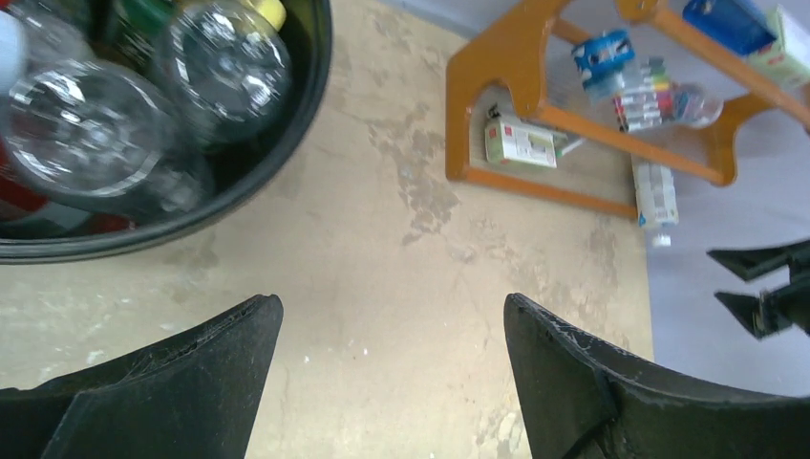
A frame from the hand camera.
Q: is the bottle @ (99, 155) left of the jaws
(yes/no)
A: yes
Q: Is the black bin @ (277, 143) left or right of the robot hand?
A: Pretty sure it's left.
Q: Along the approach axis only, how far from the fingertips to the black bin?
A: 8.3 centimeters.
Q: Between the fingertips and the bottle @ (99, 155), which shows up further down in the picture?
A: In the picture, the fingertips appear further down.
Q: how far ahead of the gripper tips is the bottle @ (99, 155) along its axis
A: 5.2 centimeters along the approach axis.
